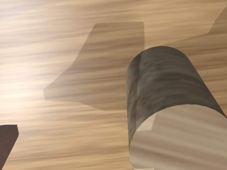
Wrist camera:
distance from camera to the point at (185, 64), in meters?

0.111 m.

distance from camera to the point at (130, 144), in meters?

0.086 m.

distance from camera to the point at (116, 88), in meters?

0.138 m.

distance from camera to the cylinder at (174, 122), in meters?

0.082 m.

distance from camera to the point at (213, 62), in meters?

0.130 m.

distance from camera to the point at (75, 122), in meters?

0.148 m.

